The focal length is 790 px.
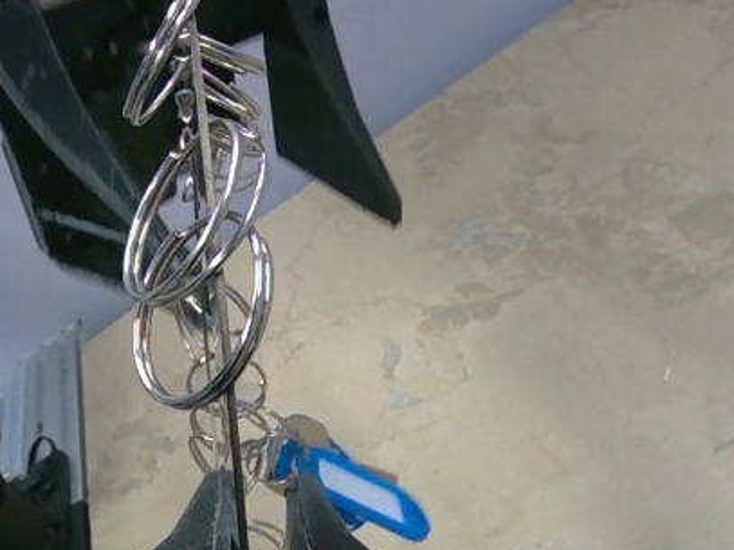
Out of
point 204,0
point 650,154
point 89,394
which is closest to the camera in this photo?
point 204,0

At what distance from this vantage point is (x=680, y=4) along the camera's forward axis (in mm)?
685

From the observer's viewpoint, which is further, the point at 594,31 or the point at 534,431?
the point at 594,31

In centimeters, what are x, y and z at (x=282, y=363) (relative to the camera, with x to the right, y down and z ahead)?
(-6.6, 6.8, 59.4)

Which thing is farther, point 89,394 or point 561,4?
point 561,4

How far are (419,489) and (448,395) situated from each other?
0.219 ft

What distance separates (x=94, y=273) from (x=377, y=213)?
104 mm

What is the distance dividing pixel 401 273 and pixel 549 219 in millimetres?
113

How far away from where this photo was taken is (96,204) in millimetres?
267

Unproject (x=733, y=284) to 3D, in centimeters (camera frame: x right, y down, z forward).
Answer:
(19.8, 0.6, 45.4)

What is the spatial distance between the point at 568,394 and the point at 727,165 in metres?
0.191

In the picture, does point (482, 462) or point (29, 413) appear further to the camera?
point (29, 413)

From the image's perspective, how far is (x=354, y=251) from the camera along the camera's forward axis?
2.143 ft

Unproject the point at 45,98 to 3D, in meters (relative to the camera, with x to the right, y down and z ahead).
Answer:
(-0.099, -0.054, 0.234)

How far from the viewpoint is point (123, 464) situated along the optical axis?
0.597 m

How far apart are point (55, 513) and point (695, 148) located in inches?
20.63

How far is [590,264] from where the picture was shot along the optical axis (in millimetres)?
516

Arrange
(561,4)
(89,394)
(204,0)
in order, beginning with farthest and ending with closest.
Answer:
(561,4) → (89,394) → (204,0)

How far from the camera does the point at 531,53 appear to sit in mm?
746

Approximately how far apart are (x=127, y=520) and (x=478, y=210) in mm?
351

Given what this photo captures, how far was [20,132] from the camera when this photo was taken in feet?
0.818

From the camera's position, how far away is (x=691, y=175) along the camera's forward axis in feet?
1.745

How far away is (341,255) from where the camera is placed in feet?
2.167
